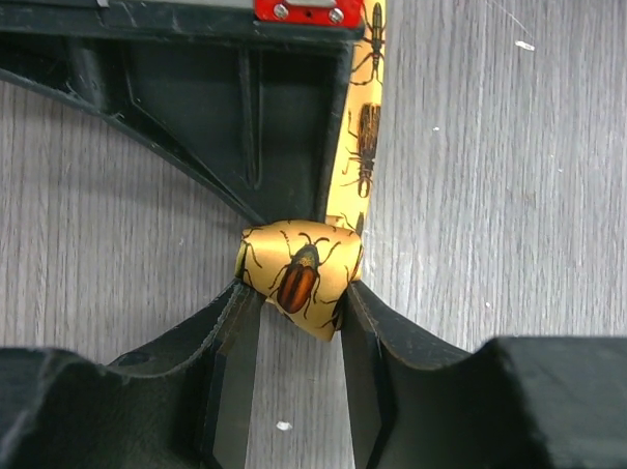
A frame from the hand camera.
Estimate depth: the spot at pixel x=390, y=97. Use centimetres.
approximately 16.4 cm
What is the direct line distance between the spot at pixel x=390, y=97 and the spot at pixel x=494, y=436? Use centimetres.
approximately 14.7 cm
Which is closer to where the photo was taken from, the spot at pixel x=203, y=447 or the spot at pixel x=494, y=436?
the spot at pixel x=494, y=436
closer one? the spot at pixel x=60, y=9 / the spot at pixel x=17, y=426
the spot at pixel x=17, y=426
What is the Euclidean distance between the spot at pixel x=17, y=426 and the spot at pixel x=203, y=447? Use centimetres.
approximately 4.3 cm
